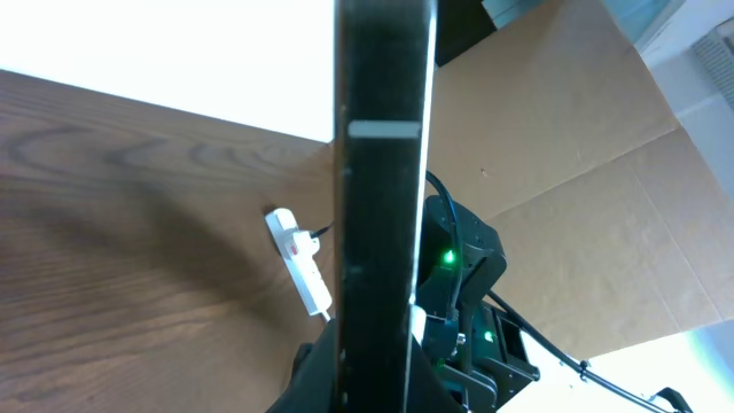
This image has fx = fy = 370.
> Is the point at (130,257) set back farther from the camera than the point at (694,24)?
No
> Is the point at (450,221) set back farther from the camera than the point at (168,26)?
No
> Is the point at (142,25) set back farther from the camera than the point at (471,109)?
No
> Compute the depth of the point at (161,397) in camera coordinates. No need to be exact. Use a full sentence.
The point at (161,397) has a depth from the camera of 396mm.
